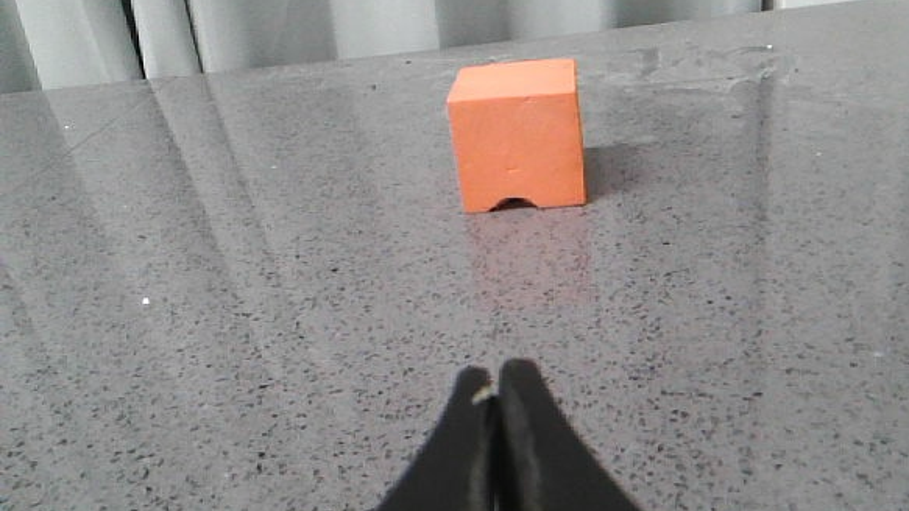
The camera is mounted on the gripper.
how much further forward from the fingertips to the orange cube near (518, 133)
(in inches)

9.7 in along the approach axis.

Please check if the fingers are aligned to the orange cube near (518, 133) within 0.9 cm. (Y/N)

N.

